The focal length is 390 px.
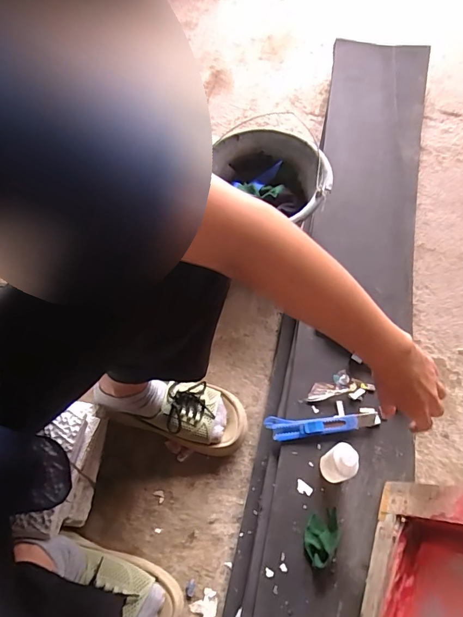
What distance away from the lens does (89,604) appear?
41.3 centimetres

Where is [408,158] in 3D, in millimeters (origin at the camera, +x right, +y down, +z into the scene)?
(372, -314, 820)

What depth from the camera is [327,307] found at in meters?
0.288

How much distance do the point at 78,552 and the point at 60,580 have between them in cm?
5.4

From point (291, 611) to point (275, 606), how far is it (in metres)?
0.018

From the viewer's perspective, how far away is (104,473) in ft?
1.941

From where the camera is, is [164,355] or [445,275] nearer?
[164,355]

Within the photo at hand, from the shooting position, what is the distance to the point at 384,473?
1.786 feet

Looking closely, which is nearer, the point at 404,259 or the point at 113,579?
the point at 113,579

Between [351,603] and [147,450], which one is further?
[147,450]

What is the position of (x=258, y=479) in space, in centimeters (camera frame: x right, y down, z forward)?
(3.9, 24.9, 57.1)

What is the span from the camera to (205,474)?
0.598 meters

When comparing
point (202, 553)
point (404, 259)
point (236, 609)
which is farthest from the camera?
point (404, 259)

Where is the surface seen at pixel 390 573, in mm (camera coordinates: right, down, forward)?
(183, 304, 450)

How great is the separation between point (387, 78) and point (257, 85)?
0.316 meters

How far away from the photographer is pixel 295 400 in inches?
23.13

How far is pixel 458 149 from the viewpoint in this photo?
935mm

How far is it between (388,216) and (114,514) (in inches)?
28.11

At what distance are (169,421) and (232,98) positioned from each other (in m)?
0.837

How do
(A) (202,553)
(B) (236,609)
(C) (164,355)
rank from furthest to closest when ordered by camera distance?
(A) (202,553) → (B) (236,609) → (C) (164,355)

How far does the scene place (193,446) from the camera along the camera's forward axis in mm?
606

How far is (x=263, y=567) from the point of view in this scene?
49.1 centimetres

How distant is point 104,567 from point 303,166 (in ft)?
2.356
